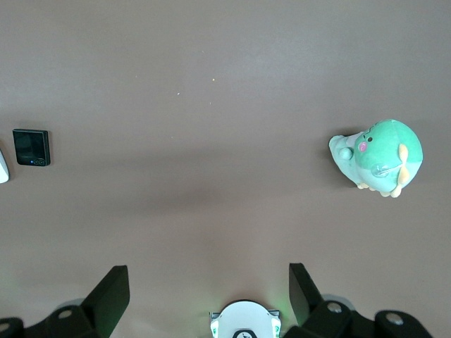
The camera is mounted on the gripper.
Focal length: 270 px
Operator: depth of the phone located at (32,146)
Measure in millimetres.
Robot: Around 627mm
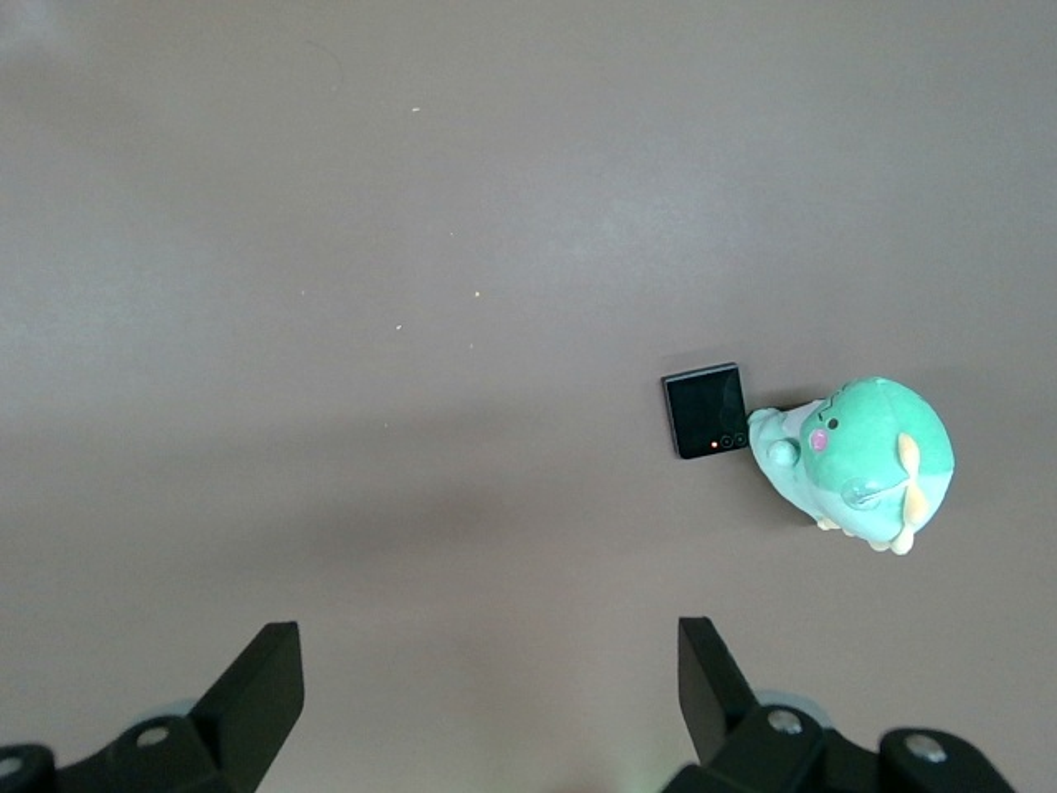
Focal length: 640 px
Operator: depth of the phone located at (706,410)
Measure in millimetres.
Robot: Around 616mm
